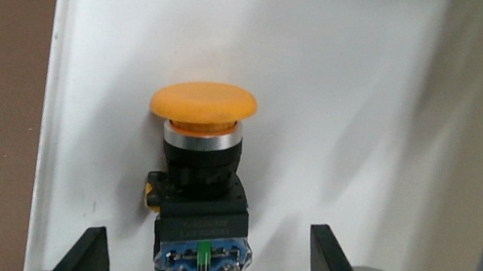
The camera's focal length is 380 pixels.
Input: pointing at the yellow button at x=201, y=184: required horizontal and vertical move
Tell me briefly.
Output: 0.1 centimeters left and 3.3 centimeters up.
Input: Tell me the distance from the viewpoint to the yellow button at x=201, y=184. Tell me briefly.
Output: That's 13.3 centimeters.
